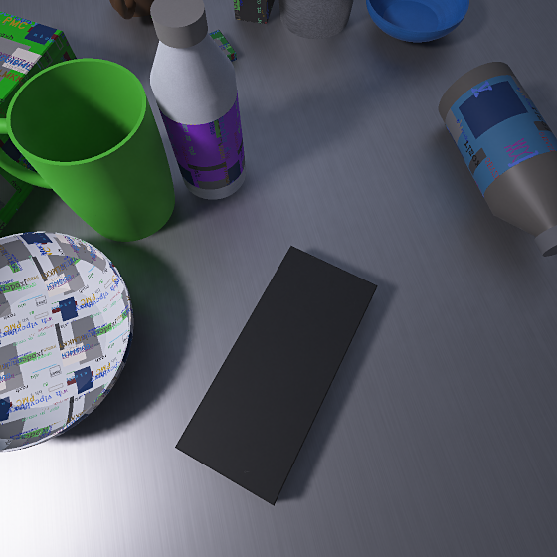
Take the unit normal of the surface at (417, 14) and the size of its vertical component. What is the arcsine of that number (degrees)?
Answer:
About 90 degrees.
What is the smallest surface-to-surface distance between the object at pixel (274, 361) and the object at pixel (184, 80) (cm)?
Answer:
About 8 cm.
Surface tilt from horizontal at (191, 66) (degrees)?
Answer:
About 64 degrees.
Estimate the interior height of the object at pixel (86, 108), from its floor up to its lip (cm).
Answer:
About 10 cm.
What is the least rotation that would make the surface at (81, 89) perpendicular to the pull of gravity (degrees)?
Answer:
About 90 degrees.
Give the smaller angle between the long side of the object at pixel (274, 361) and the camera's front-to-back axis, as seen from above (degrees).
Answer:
About 28 degrees.
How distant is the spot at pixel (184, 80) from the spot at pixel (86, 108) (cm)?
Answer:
About 10 cm.
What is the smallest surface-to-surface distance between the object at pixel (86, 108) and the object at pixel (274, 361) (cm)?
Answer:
About 10 cm.
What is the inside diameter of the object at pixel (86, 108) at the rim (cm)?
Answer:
About 8 cm.
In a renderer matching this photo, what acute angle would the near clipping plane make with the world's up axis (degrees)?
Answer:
About 68 degrees.
